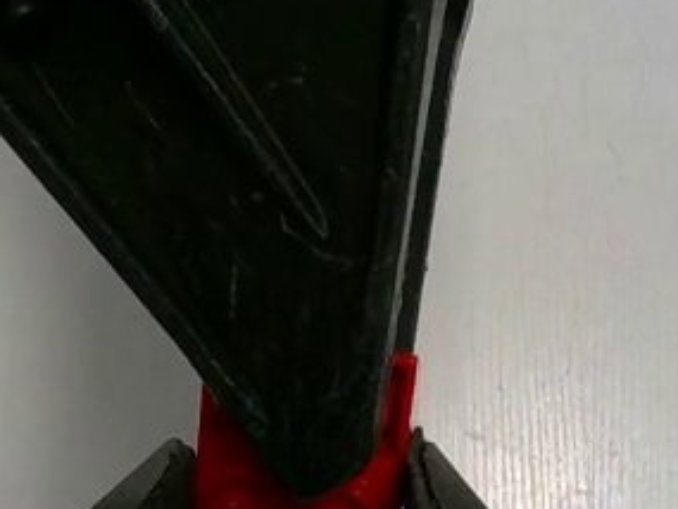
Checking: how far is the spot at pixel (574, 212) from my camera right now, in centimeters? 35.0 cm
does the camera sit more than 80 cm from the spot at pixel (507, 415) no
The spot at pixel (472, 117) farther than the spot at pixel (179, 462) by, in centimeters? 23.5 cm
